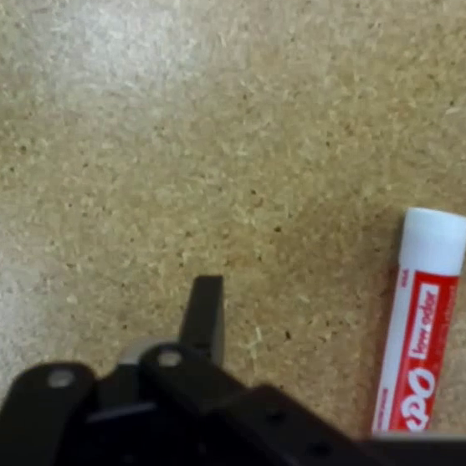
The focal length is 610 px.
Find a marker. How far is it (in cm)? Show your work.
Pixel: (433, 228)
Opposite edges: (389, 319), (447, 328)
Size in the image = √((447 − 389)² + (328 − 319)²) = 59 px
Real size ≈ 1.6 cm
Distance from the camera = focal length × real size ÷ size in the image = 610 × 1.6 ÷ 59 = 16.5 cm
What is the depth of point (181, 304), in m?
0.185
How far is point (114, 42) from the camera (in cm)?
17.5
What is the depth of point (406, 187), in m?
0.179
